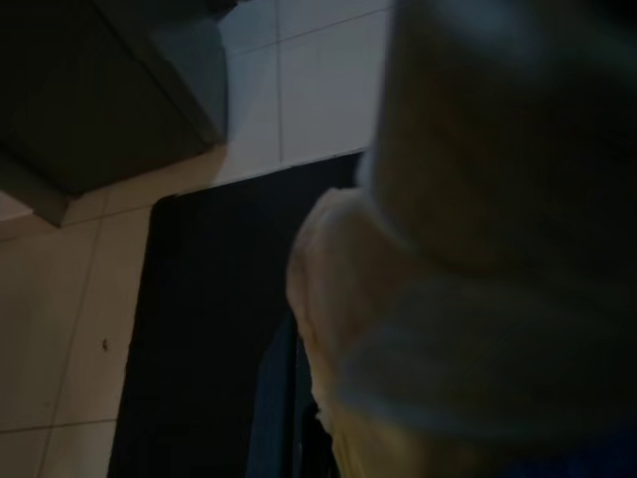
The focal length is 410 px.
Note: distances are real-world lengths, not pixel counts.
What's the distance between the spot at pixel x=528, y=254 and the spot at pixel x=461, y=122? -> 3.5 centimeters
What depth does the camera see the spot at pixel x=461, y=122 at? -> 9.7 centimeters
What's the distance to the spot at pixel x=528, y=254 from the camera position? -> 8.5 centimeters
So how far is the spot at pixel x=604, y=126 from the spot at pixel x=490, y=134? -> 2.5 centimeters
